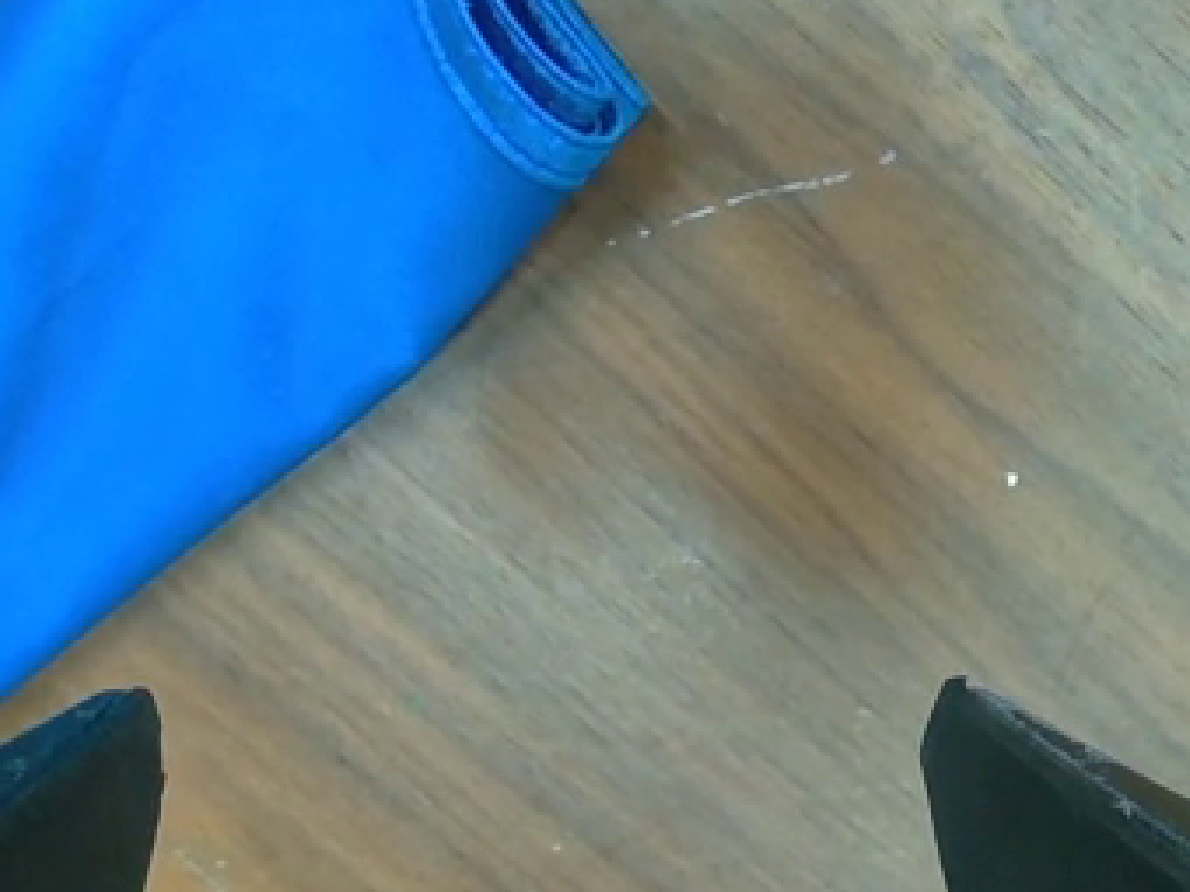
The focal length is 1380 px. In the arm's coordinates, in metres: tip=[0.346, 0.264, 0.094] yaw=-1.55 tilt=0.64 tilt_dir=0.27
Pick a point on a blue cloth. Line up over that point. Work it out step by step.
Blue cloth: at (288, 92)
Going straight down, the gripper lands at: (634, 532)
Gap right in the picture ≈ -0.047 m
Gap up in the picture ≈ 0.068 m
Picture right, in the arm's axes = (cos(yaw), sin(yaw)) = (cos(-1.55), sin(-1.55)) = (0.021, -1.000)
Picture up, in the arm's axes = (-sin(yaw), cos(yaw)) = (1.000, 0.021)
Move = gap right * picture right + gap up * picture up = -0.047 * (0.021, -1.000) + 0.068 * (1.000, 0.021) = (0.067, 0.048) m
Target = tip + move = (0.346, 0.264) + (0.067, 0.048) = (0.413, 0.312) m
Distance to move = sqrt(0.067^2 + 0.048^2) = 0.082 m
Lined up already (within 0.02 m)? 0.082 >= 0.02, so no
